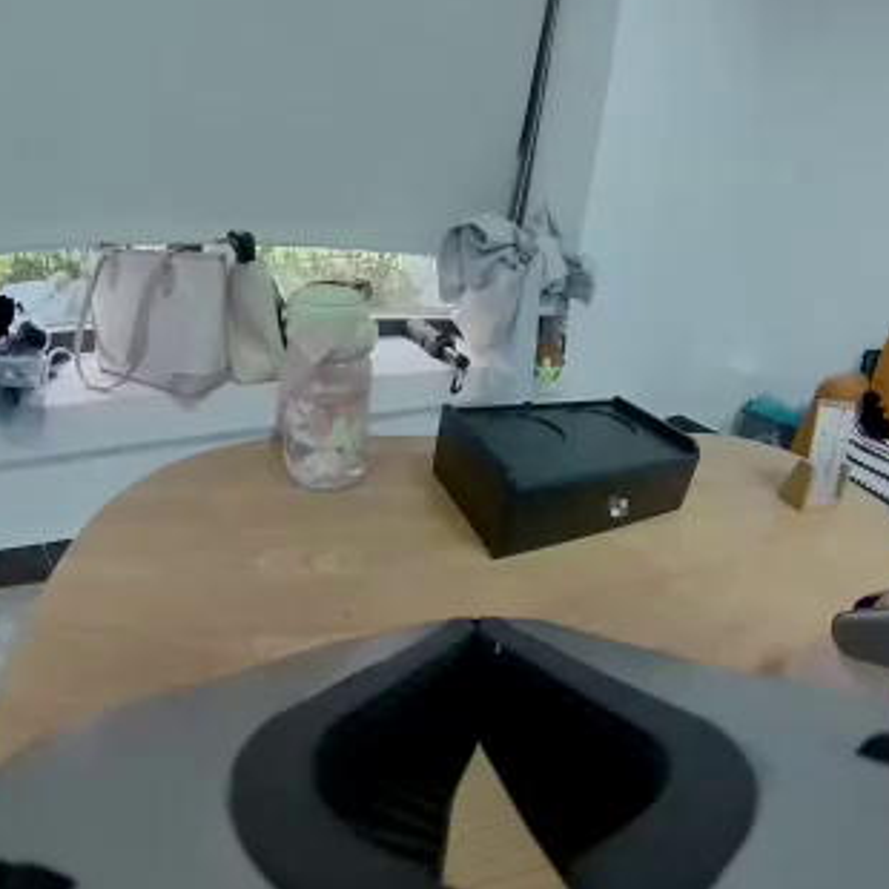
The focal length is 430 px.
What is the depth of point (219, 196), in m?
0.782
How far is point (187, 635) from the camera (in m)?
0.227
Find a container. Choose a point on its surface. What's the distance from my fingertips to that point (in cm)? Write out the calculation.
Where the fingertips would meet: at (498, 614), depth ≈ 11.0 cm
Container: at (328, 374), depth ≈ 34.7 cm
Forward = object depth − fingertip depth = 34.7 − 11.0 = 23.7 cm
Right of the fingertips ≈ -12.4 cm
Down from the fingertips ≈ -8.7 cm
Total distance = √(forward² + right² + down²) = √(23.7² + (-12.4)² + (-8.7)²) = 28.1 cm
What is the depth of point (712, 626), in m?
0.295
